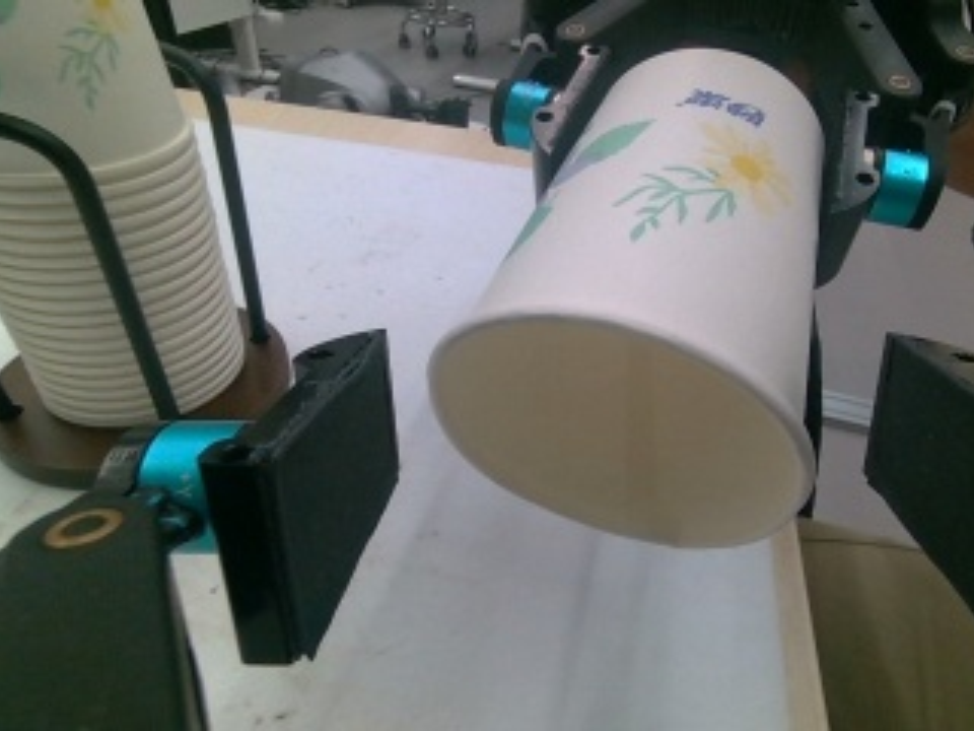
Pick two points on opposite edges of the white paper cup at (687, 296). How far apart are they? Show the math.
Real size: about 5.5 cm
Edge pixels: (486, 292), (812, 299)
Apparent size = sqrt((812 - 486)^2 + (299 - 292)^2) = 326 px
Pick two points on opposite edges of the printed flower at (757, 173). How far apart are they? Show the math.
Real size: about 1.7 cm
Edge pixels: (710, 145), (789, 192)
Apparent size = sqrt((789 - 710)^2 + (192 - 145)^2) = 92 px
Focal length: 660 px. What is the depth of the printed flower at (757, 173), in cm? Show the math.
Depth = focal length * real size / apparent size = 660 * 1.7 / 92 = 12.2 cm
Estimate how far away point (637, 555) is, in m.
0.237
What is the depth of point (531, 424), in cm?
11.1
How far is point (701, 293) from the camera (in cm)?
9.7
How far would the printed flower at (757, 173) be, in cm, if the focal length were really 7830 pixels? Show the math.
Depth = focal length * real size / apparent size = 7830 * 1.7 / 92 = 144.7 cm
